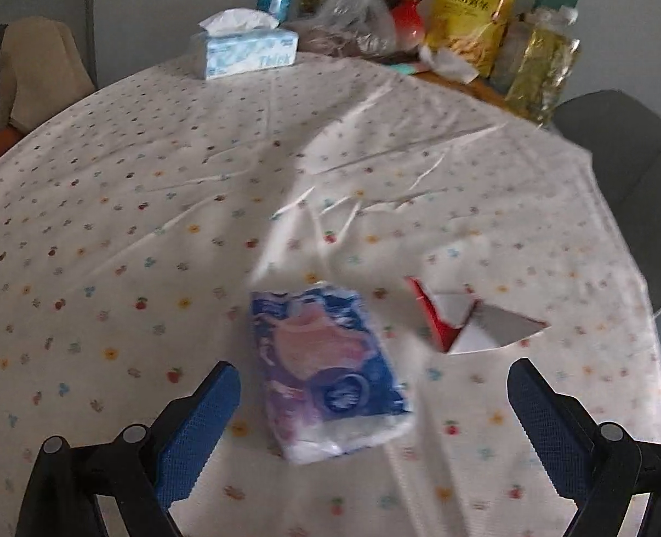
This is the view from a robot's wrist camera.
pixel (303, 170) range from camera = 23.0 centimetres
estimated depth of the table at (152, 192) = 21.3 centimetres
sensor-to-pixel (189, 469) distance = 7.3 centimetres
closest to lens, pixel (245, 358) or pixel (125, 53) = pixel (245, 358)
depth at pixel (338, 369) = 12.6 centimetres
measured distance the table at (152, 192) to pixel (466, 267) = 22.1 centimetres
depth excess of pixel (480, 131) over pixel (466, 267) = 16.5 centimetres
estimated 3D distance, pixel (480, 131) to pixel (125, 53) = 155.5 centimetres
